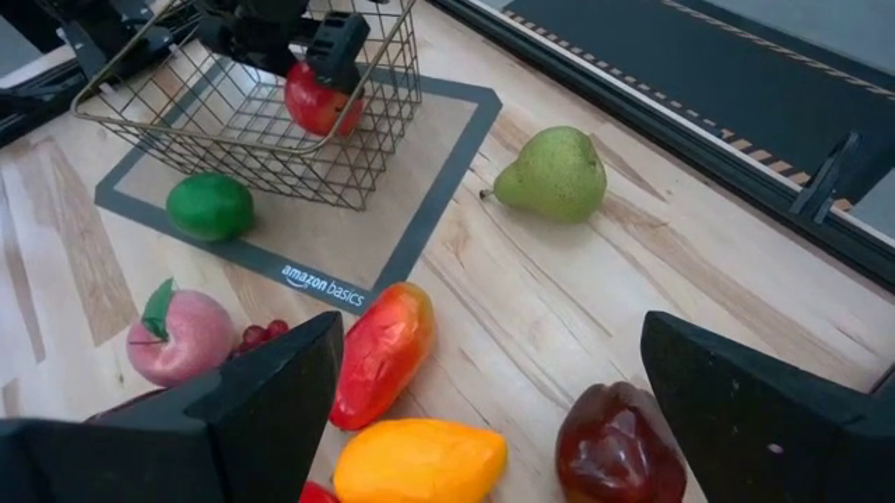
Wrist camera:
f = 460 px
[request] If the matte green pear should be pushed away from the red fruit at (x=315, y=104), do the fingers go on its left or right side in the camera image?
[reply] Left
[request] If the red fruit at (x=315, y=104) and the matte green pear swapped places, would the red fruit at (x=315, y=104) end up farther left in the picture?
[reply] No
[request] If you rotated this photo by 180 degrees, would the matte green pear be the lower of the two, compared with the red fruit at (x=315, y=104)?
[reply] No
